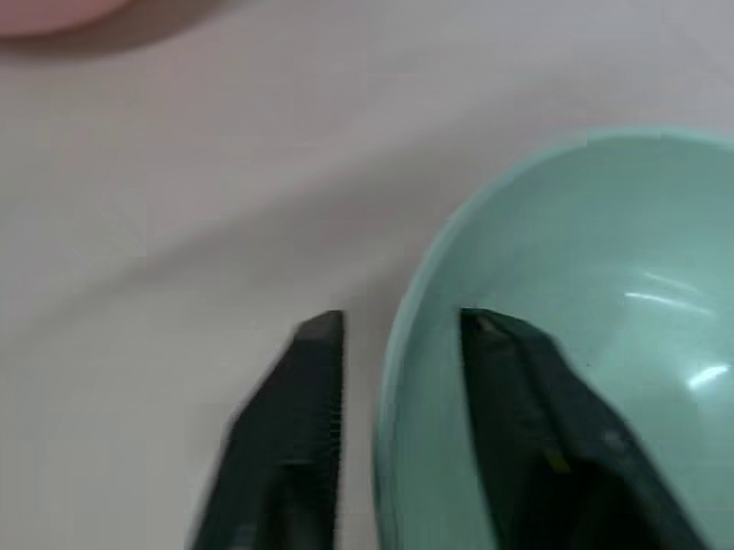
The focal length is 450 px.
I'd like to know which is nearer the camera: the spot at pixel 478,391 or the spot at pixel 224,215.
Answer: the spot at pixel 478,391
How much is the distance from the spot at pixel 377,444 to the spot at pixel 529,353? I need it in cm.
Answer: 3.1 cm
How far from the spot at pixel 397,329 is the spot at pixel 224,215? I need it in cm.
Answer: 7.4 cm
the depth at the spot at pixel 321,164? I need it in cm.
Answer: 14.7 cm
